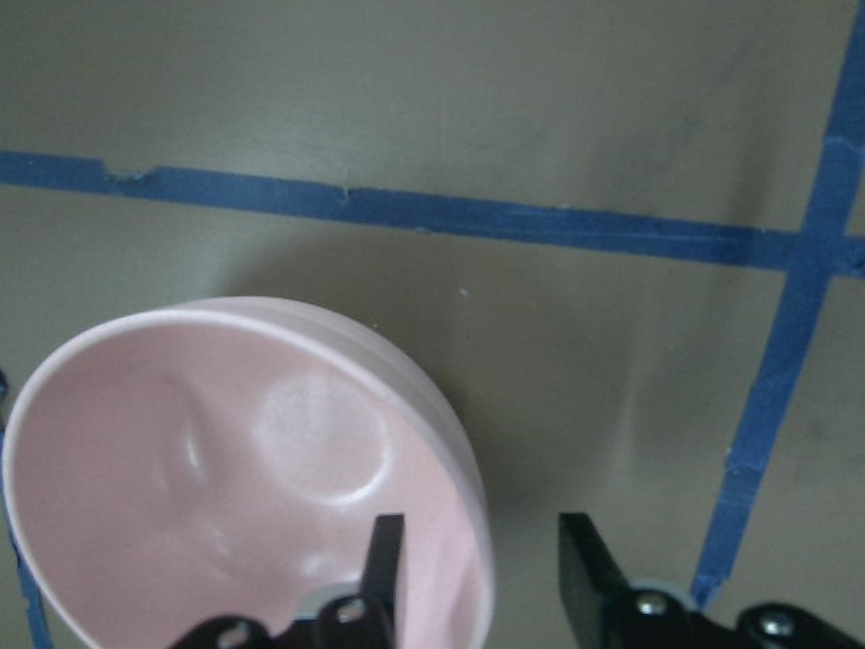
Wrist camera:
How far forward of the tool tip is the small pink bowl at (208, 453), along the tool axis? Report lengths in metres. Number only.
0.044
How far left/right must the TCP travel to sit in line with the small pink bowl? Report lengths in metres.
left 0.086
